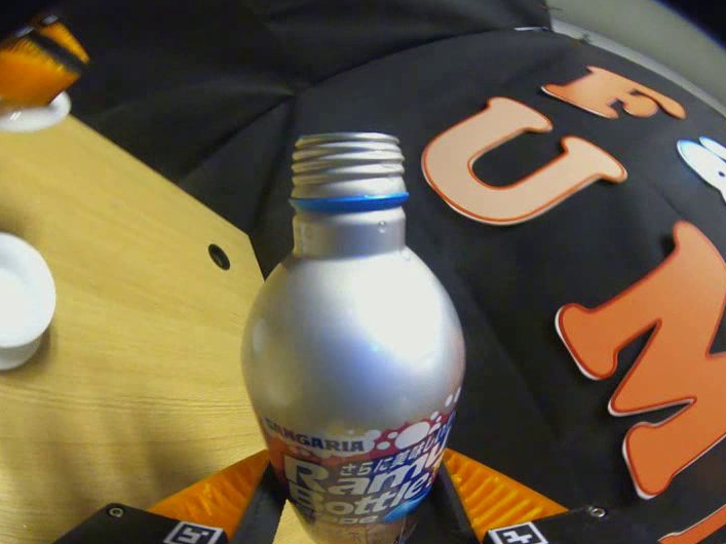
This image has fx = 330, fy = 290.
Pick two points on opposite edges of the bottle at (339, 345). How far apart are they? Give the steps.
Physical size ~ 5.9 cm
Edges: (248, 321), (462, 379)
Size in pixels = sqrt((462 - 248)**2 + (379 - 321)**2) = 222 px
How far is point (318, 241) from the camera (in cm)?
7.7
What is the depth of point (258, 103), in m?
0.547
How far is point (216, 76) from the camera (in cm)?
48.2
